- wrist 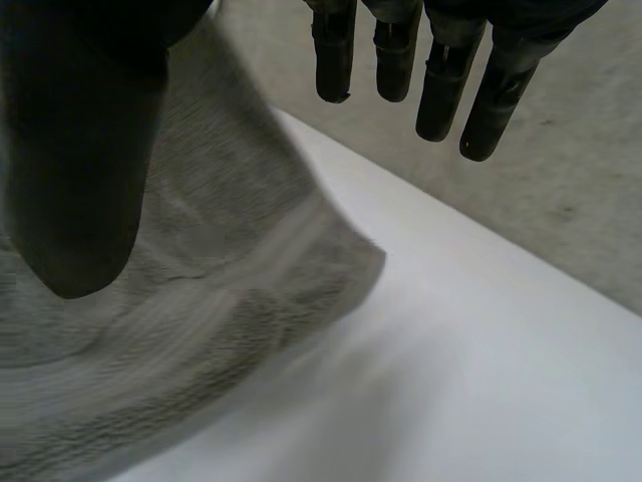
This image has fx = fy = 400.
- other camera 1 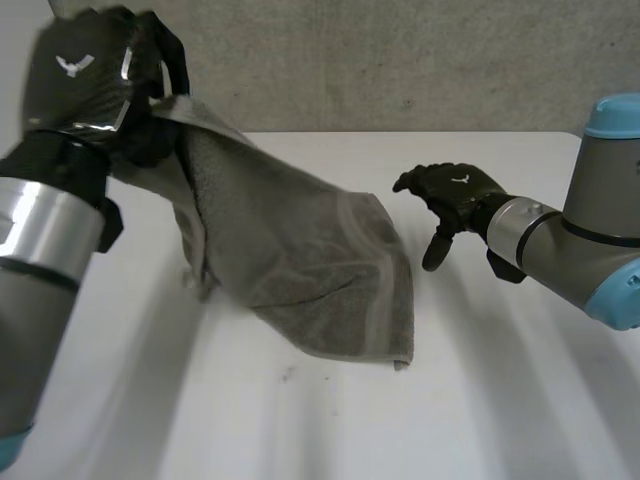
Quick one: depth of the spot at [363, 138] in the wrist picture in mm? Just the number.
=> 707
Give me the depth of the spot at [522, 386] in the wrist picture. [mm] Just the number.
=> 363
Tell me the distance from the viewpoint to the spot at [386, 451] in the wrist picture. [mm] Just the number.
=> 286
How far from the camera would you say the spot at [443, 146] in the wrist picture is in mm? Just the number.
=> 623
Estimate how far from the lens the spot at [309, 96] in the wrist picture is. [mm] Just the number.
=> 761
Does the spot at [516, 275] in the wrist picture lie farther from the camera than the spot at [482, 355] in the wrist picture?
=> Yes
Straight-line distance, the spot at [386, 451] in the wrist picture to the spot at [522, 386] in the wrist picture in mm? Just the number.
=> 161
